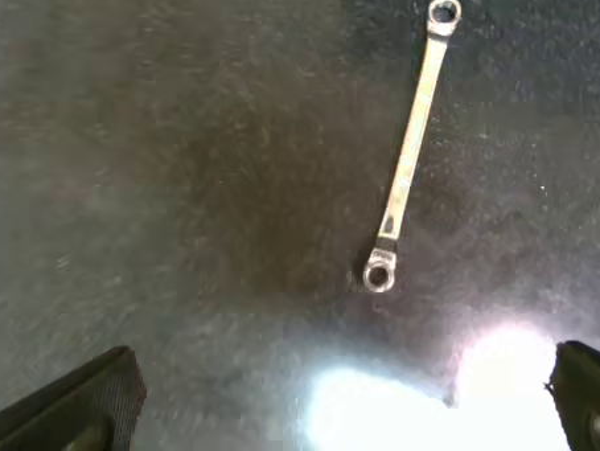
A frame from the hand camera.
**how far do the fingers have to go forward to get to the shiny metal wrench**
About 263 millimetres

**sideways and vertical correction to aim the gripper at the shiny metal wrench?**
Right 58 millimetres and up 70 millimetres

